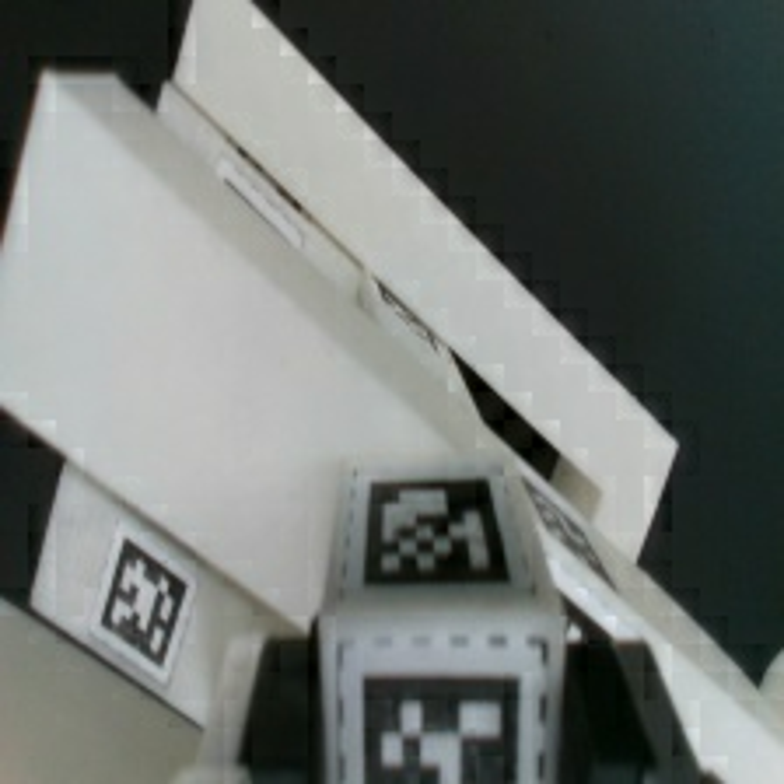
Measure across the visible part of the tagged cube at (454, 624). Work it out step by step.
Actual span ≈ 3.0 cm
Edges: (320, 624), (561, 624)
Span in pixels = 561 - 320 = 241 px
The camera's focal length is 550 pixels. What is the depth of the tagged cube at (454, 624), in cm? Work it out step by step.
Depth = focal length × actual span / span in pixels = 550 × 3.0 / 241 = 6.8 cm
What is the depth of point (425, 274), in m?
0.169
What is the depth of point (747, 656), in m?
0.247
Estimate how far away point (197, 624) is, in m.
0.185
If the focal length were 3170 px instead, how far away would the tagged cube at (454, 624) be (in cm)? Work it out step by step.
Depth = focal length × actual span / span in pixels = 3170 × 3.0 / 241 = 39.5 cm
